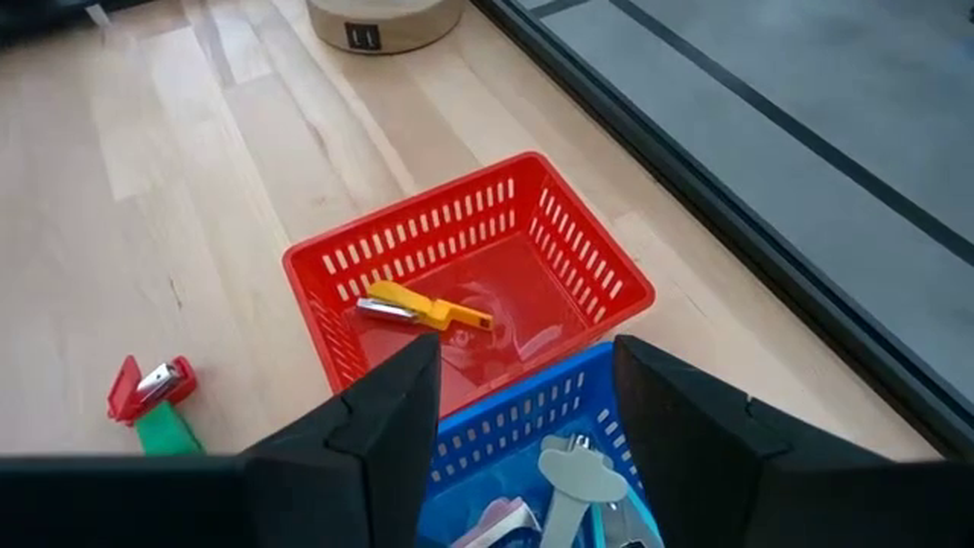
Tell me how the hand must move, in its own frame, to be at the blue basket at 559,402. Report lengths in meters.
0.027 right, 0.089 down and 0.108 forward
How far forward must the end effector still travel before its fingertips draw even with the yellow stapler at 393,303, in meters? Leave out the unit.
0.160
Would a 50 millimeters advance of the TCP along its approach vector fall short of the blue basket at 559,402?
Yes.
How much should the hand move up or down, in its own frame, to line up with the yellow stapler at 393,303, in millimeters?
59 down
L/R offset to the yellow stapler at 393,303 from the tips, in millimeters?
62 left
